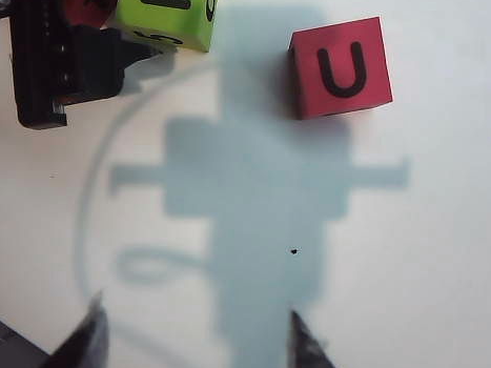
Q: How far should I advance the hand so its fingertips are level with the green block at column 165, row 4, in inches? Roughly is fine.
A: 9
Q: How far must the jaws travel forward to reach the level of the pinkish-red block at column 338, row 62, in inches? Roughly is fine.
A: 8
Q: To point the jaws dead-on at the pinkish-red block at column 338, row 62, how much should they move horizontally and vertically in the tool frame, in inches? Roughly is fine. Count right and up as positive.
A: (2, -1)
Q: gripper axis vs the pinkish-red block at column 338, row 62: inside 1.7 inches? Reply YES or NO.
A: NO
